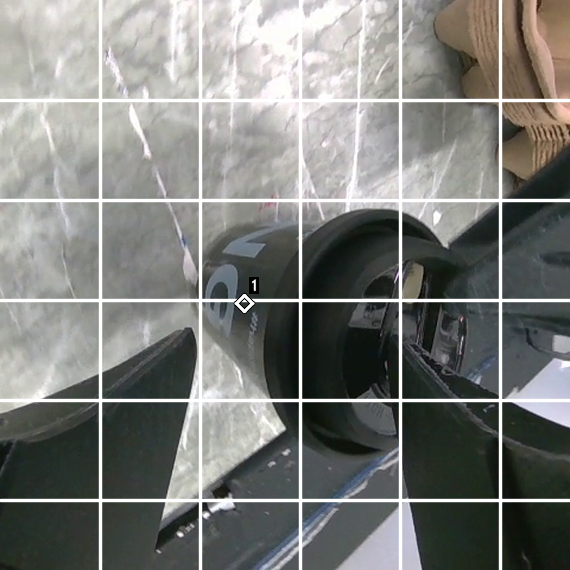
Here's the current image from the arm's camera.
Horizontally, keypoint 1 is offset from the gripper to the left.
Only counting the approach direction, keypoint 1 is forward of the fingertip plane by 1.5 cm.
